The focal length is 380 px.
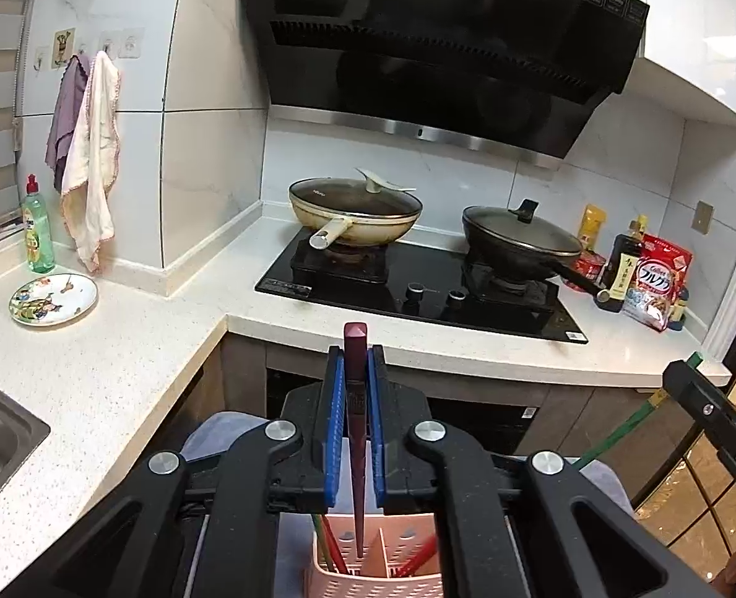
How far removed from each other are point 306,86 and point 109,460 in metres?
0.973

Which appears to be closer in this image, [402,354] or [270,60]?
[402,354]

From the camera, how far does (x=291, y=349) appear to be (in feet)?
2.364

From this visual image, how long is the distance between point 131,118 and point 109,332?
0.387m

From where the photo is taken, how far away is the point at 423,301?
84.7 centimetres

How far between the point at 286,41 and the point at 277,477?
100.0 cm

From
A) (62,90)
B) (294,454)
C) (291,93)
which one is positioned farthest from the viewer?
(291,93)

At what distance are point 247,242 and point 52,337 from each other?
0.597 m

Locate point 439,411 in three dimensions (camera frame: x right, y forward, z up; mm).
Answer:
(152, 777, -242)

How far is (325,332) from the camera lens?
0.694 metres

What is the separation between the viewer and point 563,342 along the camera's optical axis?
30.72 inches

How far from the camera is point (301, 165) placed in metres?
1.132

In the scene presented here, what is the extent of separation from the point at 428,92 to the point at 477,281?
0.515 m

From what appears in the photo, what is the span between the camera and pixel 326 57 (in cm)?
83.0

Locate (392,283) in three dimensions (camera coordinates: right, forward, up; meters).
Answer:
(0.059, 0.908, 0.037)

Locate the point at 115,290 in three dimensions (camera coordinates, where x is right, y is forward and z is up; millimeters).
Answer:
(-519, 662, 4)

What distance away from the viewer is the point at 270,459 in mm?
72

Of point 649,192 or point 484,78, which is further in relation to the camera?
point 649,192

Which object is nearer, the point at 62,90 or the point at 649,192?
the point at 62,90

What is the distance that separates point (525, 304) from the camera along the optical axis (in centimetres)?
88.8

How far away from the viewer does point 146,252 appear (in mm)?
654

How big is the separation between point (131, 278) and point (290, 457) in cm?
76.0

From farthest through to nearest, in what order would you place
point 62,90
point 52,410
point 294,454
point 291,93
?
point 291,93
point 62,90
point 52,410
point 294,454
